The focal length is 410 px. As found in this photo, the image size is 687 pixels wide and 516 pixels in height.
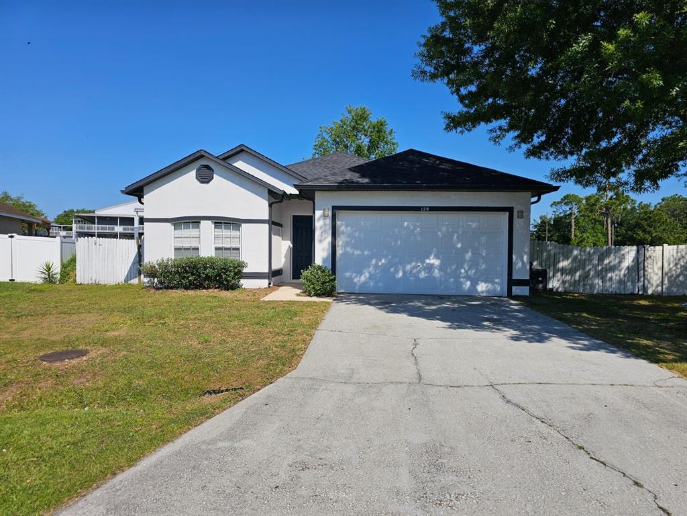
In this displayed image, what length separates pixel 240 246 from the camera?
14.0 meters

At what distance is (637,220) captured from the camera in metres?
30.7

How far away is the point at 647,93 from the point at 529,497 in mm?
7134

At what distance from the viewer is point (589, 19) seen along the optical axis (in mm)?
8172

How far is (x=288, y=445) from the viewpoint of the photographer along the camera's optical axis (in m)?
3.38

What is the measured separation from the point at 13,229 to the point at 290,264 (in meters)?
19.7

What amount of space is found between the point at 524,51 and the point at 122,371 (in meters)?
9.68

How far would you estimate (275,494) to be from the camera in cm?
270

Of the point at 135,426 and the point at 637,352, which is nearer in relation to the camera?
the point at 135,426

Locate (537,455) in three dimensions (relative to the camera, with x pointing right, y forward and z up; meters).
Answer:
(1.54, 3.22, -1.56)

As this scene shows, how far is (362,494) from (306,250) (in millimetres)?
13510

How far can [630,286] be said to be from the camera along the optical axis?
1428 cm

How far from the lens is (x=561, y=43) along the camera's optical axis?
845cm

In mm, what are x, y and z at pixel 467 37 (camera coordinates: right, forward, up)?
(2923, 9625, 5204)

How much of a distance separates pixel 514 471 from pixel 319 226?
10.2m

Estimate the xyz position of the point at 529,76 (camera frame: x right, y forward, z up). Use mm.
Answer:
(4142, 9102, 4053)

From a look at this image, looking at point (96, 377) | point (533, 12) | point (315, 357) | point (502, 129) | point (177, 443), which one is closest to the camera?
point (177, 443)

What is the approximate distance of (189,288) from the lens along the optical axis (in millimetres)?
13266

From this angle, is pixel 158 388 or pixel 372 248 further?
pixel 372 248

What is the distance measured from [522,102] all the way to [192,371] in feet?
28.7

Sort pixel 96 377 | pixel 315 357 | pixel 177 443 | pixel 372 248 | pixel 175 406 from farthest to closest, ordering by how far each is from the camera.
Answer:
pixel 372 248 > pixel 315 357 > pixel 96 377 > pixel 175 406 > pixel 177 443

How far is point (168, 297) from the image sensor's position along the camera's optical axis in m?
11.6

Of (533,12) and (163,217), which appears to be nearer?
(533,12)
